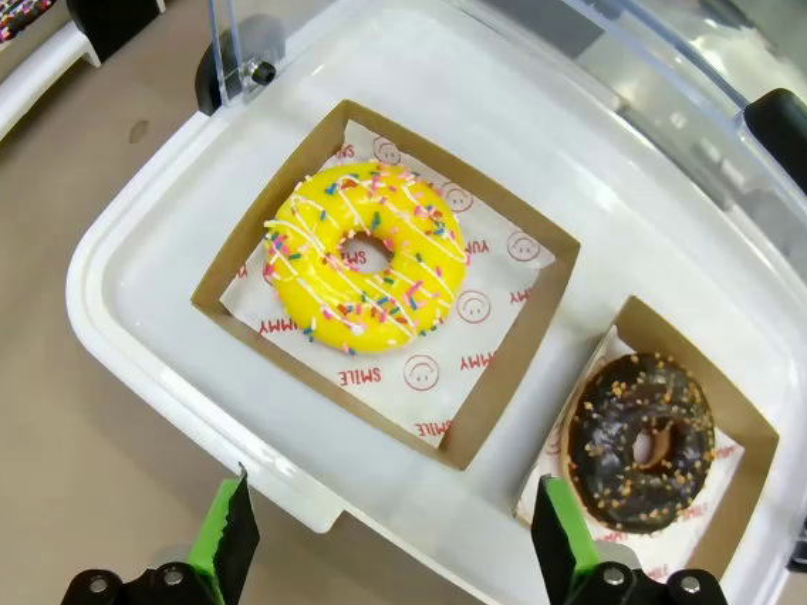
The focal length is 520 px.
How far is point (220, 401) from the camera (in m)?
0.23
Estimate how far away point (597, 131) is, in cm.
28.8
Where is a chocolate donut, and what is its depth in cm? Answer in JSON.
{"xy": [642, 392], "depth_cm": 22.8}
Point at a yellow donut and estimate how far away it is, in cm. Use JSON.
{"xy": [348, 308], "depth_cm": 21.8}
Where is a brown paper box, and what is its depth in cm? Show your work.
Position in the image: (488, 399)
Edges: (260, 195), (528, 362)
Span in pixels = sqrt((528 - 260)^2 + (362 - 195)^2) = 316 px
True span ≈ 14.6 cm
Distance = focal length * true span / span in pixels = 520 * 14.6 / 316 = 24.0 cm
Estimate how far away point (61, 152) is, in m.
0.25
